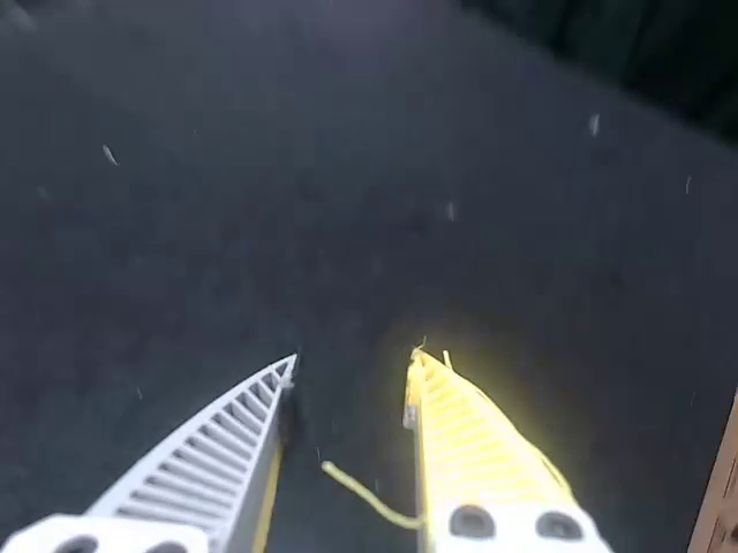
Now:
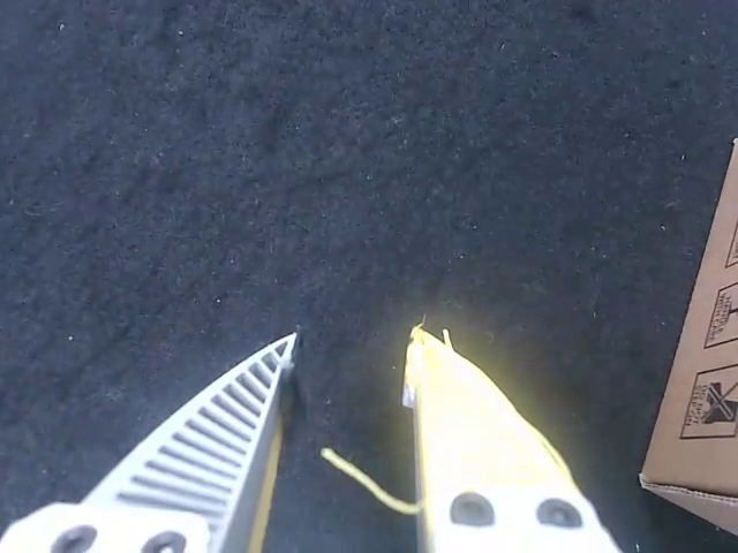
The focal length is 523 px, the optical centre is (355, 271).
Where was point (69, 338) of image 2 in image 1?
hidden
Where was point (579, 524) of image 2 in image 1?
on the gripper
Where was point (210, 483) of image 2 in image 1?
on the gripper
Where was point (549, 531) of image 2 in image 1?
on the gripper
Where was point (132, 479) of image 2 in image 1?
on the gripper
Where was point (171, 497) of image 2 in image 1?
on the gripper
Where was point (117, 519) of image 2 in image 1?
on the gripper
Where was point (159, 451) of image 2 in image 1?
on the gripper
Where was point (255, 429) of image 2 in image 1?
on the gripper
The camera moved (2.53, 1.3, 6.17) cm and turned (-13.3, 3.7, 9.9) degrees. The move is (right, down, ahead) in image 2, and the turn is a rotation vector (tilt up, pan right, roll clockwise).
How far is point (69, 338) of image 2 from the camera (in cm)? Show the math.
In image 1: hidden, so can't triangulate
Estimated depth ≈ 16.6 cm
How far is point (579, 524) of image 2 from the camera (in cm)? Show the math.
In image 1: it moves with the camera, so can't triangulate
Estimated depth ≈ 7.5 cm
